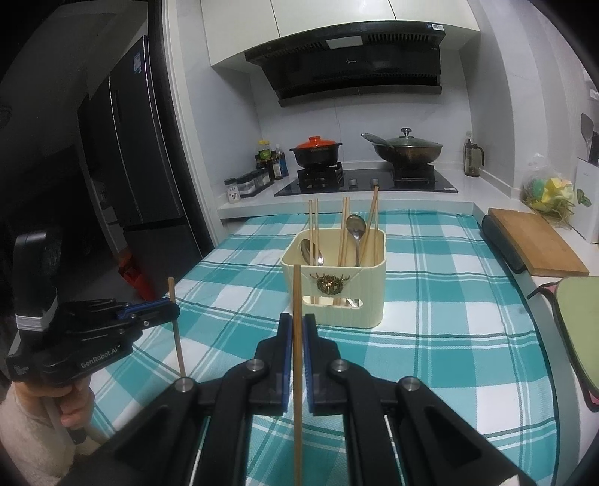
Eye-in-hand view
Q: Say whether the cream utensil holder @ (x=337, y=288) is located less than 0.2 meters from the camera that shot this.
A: Nope
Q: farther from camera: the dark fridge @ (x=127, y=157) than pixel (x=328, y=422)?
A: Yep
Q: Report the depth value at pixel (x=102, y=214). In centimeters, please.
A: Approximately 195.9 centimeters
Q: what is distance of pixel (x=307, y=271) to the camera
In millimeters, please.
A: Approximately 331 millimeters
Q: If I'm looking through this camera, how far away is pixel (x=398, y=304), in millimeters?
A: Approximately 387 millimeters
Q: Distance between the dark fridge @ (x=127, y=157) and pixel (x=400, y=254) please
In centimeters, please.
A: Approximately 138.8 centimeters
